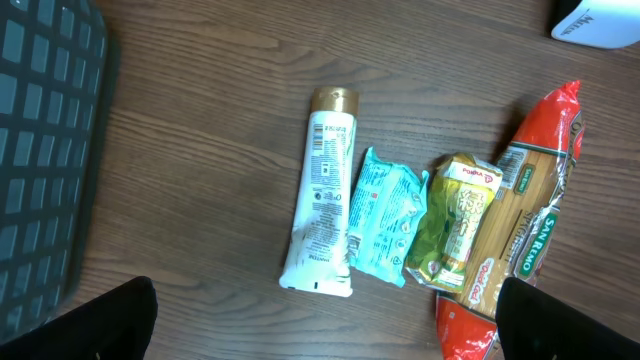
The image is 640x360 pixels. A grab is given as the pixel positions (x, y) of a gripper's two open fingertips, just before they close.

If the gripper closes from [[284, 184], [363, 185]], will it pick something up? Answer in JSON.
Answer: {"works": true}

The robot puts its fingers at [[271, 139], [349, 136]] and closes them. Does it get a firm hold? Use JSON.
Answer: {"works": false, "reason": "finger_hits_object"}

